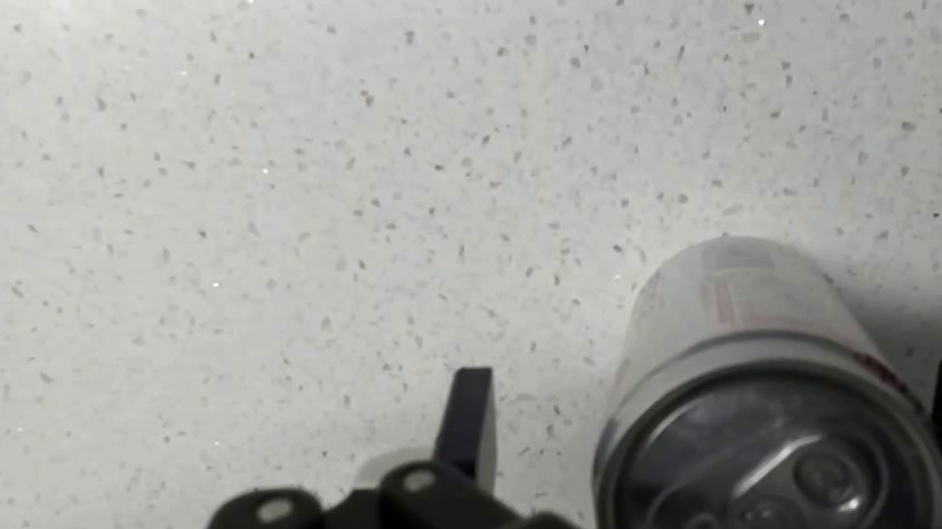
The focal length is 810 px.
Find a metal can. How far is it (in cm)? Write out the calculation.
Position in the image: (769, 470)
Edges: (609, 415), (915, 400)
Size in the image = √((915 - 609)² + (415 - 400)²) = 306 px
Actual size ≈ 5.0 cm
Depth = focal length · actual size / size in the image = 810 · 5.0 / 306 = 13.2 cm
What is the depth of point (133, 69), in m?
0.232
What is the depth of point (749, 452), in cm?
13.4
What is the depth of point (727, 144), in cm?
21.3
